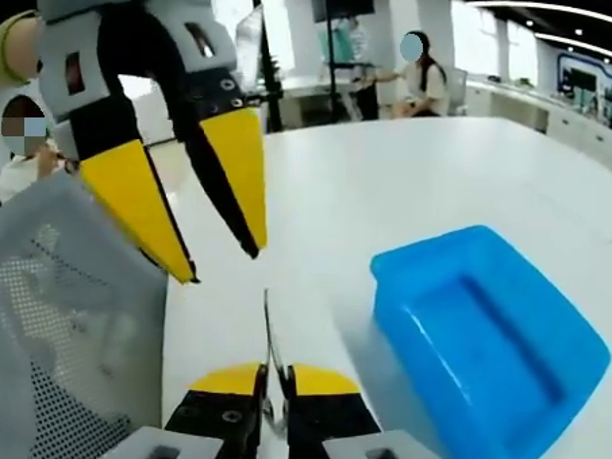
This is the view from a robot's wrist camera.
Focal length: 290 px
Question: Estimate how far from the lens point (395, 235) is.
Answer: 30.4 cm

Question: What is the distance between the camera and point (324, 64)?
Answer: 179.1 cm

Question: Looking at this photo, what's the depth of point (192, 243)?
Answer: 31.4 cm

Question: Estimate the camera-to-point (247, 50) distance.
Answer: 70.7 cm

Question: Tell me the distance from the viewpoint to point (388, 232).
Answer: 31.0 cm

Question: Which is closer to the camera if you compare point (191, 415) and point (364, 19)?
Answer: point (191, 415)

